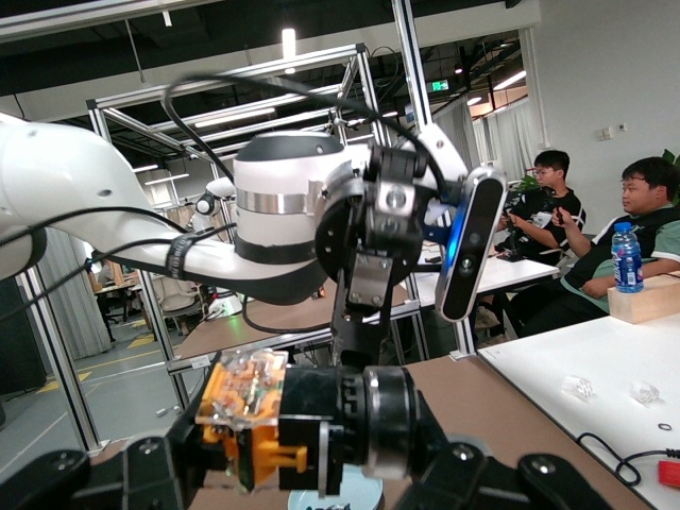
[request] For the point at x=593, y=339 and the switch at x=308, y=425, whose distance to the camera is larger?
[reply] point at x=593, y=339
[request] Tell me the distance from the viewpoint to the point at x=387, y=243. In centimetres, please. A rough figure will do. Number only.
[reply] 29
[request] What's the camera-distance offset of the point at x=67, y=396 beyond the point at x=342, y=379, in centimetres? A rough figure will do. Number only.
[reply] 103
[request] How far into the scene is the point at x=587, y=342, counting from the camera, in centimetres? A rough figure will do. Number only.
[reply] 121
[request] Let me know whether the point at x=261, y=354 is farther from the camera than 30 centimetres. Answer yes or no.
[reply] No
